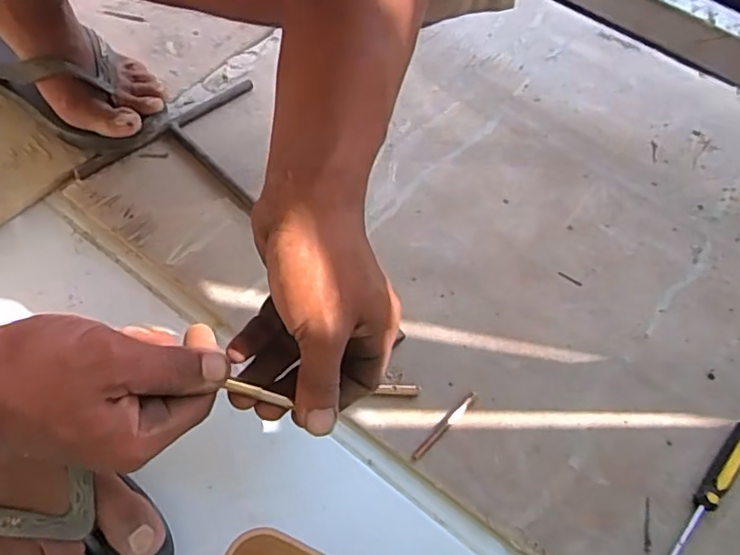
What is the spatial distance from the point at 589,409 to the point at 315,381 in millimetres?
253

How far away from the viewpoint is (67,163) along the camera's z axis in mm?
516

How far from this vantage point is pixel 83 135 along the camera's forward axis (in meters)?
0.511

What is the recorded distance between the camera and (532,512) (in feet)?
1.306

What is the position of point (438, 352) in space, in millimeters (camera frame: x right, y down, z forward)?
(55, 62, 471)

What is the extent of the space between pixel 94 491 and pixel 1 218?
284mm

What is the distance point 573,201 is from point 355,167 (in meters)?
0.349

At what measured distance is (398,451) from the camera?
0.411 meters

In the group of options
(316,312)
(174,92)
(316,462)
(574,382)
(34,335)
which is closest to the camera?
(34,335)

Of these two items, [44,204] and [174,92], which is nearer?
[44,204]

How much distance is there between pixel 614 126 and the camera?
2.090 ft

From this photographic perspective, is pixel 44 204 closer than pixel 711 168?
Yes

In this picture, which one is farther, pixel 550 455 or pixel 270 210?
pixel 550 455

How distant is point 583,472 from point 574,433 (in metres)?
0.033

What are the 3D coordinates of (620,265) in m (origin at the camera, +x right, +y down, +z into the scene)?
(0.221, -0.009, 0.531)

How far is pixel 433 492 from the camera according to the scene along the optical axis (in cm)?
40.2

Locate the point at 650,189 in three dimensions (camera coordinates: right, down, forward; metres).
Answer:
(0.271, -0.084, 0.591)

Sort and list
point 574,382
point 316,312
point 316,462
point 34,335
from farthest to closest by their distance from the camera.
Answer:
point 574,382 > point 316,462 > point 316,312 > point 34,335

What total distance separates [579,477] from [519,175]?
292 mm

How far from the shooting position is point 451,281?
49.5 centimetres

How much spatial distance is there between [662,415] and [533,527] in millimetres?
139

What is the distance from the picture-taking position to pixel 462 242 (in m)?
0.514

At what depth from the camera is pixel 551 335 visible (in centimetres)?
48.3
